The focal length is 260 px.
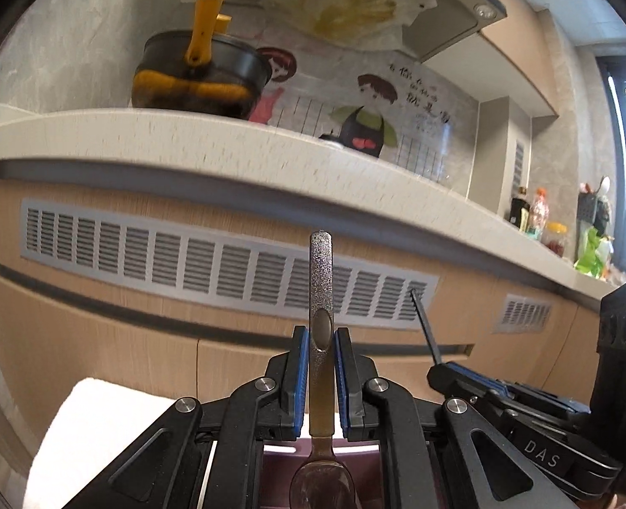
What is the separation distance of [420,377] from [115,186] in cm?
49.0

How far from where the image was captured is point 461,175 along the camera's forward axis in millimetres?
949

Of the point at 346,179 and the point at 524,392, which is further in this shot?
the point at 346,179

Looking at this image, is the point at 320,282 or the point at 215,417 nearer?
the point at 215,417

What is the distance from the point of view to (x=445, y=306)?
1.101 ft

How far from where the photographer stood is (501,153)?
792 millimetres

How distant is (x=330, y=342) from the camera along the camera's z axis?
116mm

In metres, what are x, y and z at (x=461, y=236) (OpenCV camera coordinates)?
(0.185, -0.024, 0.286)

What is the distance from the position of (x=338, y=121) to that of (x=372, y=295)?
0.704m

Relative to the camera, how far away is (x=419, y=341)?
0.336 m

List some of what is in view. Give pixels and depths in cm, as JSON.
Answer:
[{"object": "maroon utensil holder", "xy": [276, 478], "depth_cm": 13.4}, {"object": "metal spoon", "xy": [321, 284], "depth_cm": 13.2}]

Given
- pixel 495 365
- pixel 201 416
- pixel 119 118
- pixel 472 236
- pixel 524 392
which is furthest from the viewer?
pixel 495 365

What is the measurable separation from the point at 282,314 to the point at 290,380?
0.201 m

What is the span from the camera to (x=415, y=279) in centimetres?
31.1

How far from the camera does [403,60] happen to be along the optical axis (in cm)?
78.4

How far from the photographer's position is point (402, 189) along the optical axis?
25.5 cm

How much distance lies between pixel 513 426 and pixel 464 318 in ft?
1.034

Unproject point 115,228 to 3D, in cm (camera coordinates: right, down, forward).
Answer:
(-21.0, -3.0, 21.6)
